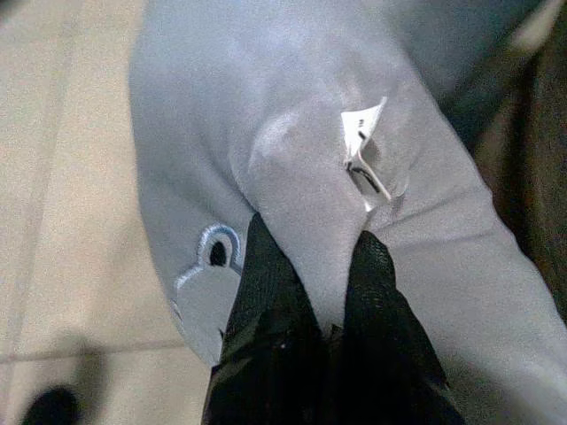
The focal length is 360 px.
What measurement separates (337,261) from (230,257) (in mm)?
55

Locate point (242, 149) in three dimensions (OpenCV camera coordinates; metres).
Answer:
(-0.011, -0.015, 0.091)

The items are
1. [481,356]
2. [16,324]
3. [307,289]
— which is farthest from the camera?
[16,324]

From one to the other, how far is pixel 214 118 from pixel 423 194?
68 mm

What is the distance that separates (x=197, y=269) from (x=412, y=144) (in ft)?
0.27

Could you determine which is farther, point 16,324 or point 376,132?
point 16,324

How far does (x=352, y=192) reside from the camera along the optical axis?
0.254 ft

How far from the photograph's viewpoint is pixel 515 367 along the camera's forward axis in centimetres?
8.9

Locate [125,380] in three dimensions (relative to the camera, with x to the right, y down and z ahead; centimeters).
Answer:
(-21.0, 22.8, 47.2)

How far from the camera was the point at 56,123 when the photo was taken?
60.1 centimetres

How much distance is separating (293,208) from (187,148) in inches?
2.40

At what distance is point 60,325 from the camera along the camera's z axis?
1.631 feet

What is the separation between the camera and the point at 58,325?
0.50 m

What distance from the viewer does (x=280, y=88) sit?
9.0cm

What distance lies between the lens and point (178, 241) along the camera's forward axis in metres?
0.13

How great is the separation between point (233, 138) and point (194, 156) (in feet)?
0.08

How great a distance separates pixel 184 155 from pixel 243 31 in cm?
4.4

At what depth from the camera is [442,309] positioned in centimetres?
10.7

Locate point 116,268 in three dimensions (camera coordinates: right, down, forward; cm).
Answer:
(-24.2, 8.7, 51.5)

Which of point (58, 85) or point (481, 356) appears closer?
point (481, 356)

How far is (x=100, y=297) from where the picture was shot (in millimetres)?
505

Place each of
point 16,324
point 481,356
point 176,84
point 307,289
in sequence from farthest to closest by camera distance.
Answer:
point 16,324, point 176,84, point 481,356, point 307,289

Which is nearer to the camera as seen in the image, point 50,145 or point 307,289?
point 307,289
